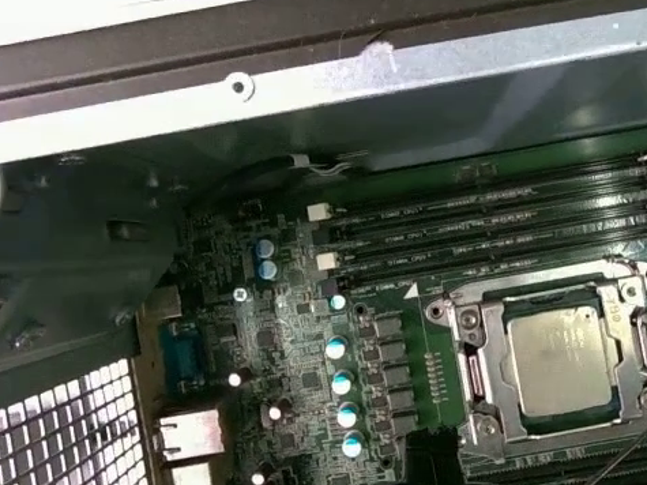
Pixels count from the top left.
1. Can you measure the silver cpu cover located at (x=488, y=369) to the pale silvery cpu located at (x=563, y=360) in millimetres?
around 31 mm
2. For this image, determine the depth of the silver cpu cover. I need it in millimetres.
around 225 mm
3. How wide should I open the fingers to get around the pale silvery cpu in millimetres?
around 49 mm
